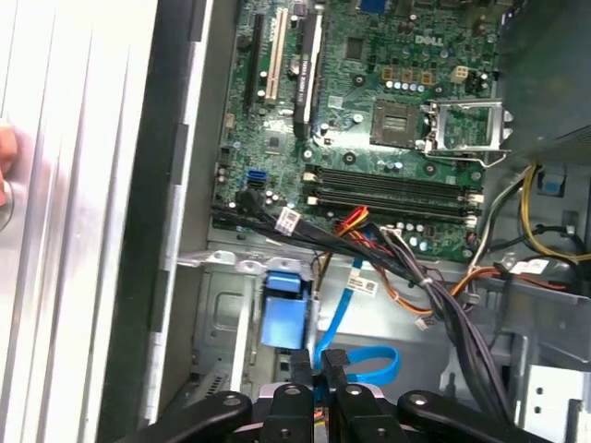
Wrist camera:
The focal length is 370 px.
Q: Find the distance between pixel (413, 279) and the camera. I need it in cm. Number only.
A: 28
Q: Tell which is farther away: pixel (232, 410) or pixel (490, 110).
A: pixel (490, 110)
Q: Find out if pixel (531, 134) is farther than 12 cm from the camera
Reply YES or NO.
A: YES
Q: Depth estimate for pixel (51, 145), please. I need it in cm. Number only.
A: 36
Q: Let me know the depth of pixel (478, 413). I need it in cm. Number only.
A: 10
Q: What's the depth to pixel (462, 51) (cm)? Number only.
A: 34
